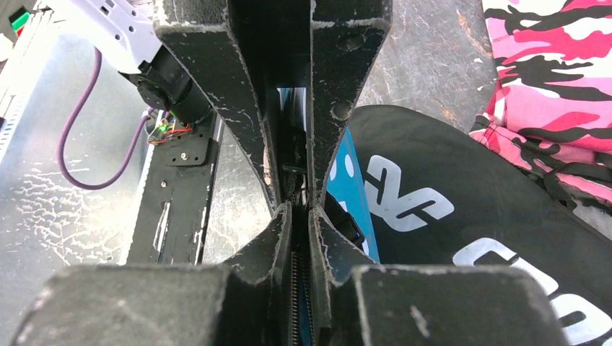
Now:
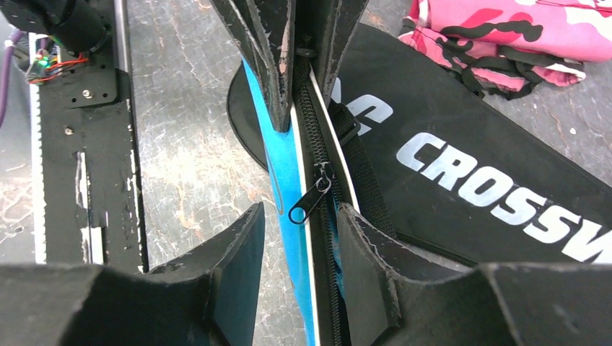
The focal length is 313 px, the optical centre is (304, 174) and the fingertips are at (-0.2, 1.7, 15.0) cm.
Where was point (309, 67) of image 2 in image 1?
[301, 180]
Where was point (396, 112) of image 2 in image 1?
[458, 210]
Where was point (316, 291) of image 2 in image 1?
out of view
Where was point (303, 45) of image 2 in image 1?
[291, 163]
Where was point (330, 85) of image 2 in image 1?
[319, 199]
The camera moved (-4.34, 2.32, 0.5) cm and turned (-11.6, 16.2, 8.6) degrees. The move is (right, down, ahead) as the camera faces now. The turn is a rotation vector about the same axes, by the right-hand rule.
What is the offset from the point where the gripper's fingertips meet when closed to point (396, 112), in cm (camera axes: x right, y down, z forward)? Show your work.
Match in image 1: (458, 210)
Lens distortion: small
With the camera's turn undone = (458, 210) rotated by (11.6, -16.2, -8.6) degrees = (358, 131)
Shift in x = 358 − 396 = -38 px
Pixels from centre = 358 − 304 = 54 px
Depth = (focal length × move right − pixels from centre × move ahead) / shift = (313 × (-4.34) − 54 × 0.5) / (-38) = (-1358.42 − 27) / (-38) = -1385.42 / (-38) = 36.5 cm
Right of the camera = (x − centre x) × depth / focal length = (396 − 304) × 36.5 / 313 = 10.7 cm
Down from the camera = (y − centre y) × depth / focal length = (112 − 174) × 36.5 / 313 = -7.2 cm
From the fingertips = (right, down, depth) − fingertips = (10.7, -7.2, 36.5) − (-0.2, 1.7, 15.0) = (10.9, -8.9, 21.5) cm
Would closing now pinch that exact spot? no
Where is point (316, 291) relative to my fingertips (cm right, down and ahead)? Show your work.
Match in image 1: out of view, so can't triangulate
Depth by eye ≈ 14.0 cm
Right of the camera = (x − centre x) × depth / focal length = (316 − 304) × 14.0 / 313 = 0.5 cm
Down from the camera = (y − centre y) × depth / focal length = (291 − 174) × 14.0 / 313 = 5.2 cm
From the fingertips = (right, down, depth) − fingertips = (0.5, 5.2, 14.0) − (-0.2, 1.7, 15.0) = (0.7, 3.5, -1.0) cm
Would closing now pinch that exact spot? maybe
